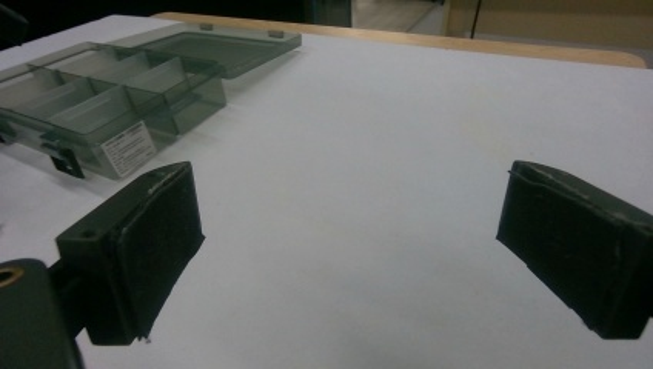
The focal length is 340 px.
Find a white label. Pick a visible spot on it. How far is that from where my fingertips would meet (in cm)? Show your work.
Where the fingertips would meet: at (352, 203), depth ≈ 11.2 cm
White label: at (130, 149), depth ≈ 24.0 cm
Forward = object depth - fingertip depth = 24.0 - 11.2 = 12.8 cm
Right of the fingertips ≈ -15.0 cm
Down from the fingertips ≈ -3.1 cm
Distance = sqrt(forward^2 + right^2 + down^2) = sqrt(12.8^2 + (-15.0)^2 + (-3.1)^2) = 20.0 cm
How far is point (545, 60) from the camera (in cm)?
34.3
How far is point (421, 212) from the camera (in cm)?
20.1
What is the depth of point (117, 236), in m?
0.061
